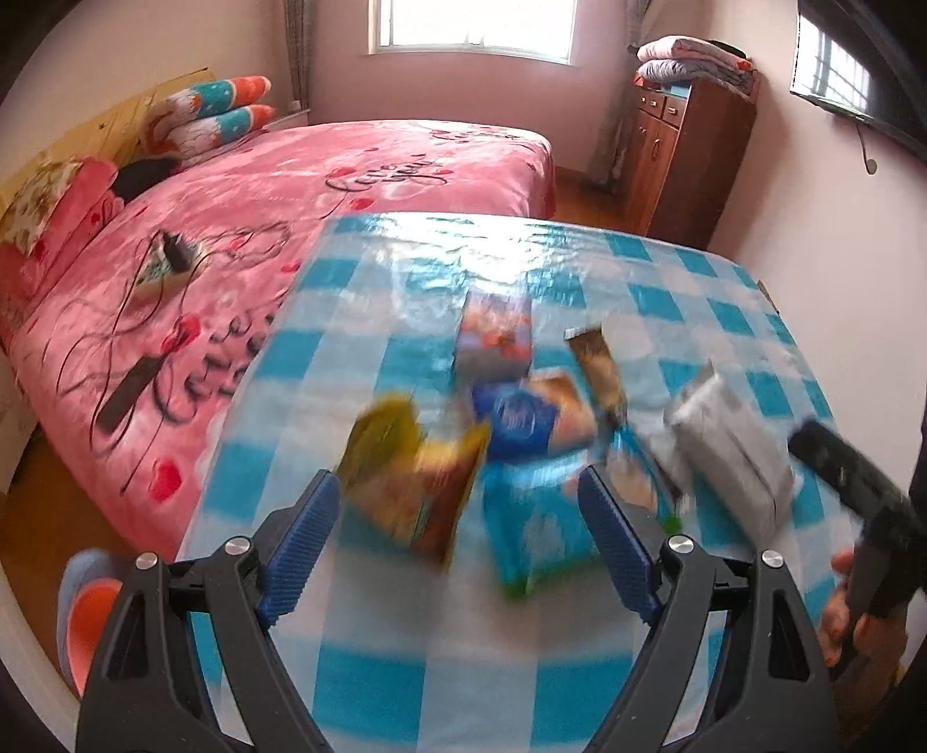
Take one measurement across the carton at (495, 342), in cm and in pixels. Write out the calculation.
True size ≈ 5.3 cm
Edges: (456, 339), (532, 345)
Size in pixels = √((532 - 456)² + (345 - 339)²) = 76 px
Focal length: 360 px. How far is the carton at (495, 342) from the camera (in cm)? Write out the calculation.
Depth = focal length · true size / size in pixels = 360 · 5.3 / 76 = 25.1 cm
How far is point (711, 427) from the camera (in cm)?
20.3
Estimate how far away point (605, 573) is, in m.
0.169
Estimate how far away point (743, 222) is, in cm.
93.1
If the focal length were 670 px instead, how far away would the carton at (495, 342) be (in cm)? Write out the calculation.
Depth = focal length · true size / size in pixels = 670 · 5.3 / 76 = 46.7 cm
